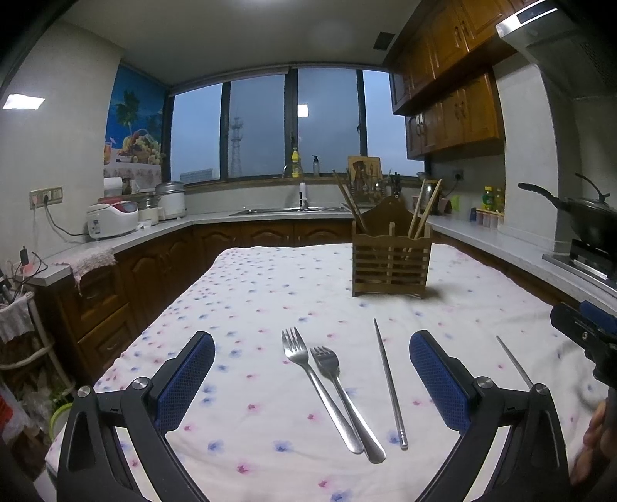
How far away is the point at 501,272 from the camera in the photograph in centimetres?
56.3

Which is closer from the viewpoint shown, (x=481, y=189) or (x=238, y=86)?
(x=481, y=189)

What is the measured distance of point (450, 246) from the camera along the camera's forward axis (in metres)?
0.792

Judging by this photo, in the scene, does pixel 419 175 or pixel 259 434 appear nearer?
pixel 259 434

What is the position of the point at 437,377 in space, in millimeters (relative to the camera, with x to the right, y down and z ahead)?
(48, 43, 74)

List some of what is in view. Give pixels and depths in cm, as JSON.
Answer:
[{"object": "larger fork", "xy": [318, 388], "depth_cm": 23.9}, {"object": "flowered tablecloth", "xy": [251, 294], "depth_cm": 47.6}, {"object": "wooden utensil holder", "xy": [391, 265], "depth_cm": 44.3}, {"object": "smaller fork", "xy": [345, 398], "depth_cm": 22.3}]

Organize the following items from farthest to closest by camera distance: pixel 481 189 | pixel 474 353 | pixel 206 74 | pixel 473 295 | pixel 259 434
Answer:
pixel 206 74 → pixel 481 189 → pixel 473 295 → pixel 474 353 → pixel 259 434

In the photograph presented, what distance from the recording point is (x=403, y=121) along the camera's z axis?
1.963m

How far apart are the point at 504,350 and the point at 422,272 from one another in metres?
0.228

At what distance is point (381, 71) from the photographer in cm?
172.7

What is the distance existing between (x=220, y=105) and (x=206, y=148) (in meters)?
0.470

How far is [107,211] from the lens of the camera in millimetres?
921

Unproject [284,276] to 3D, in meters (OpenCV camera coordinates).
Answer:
(-0.062, 0.030, 0.571)

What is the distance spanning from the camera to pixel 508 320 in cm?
31.9

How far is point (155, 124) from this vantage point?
1.665 meters

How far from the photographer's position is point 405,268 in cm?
44.2

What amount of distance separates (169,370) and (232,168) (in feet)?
7.520

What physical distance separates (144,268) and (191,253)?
500 millimetres
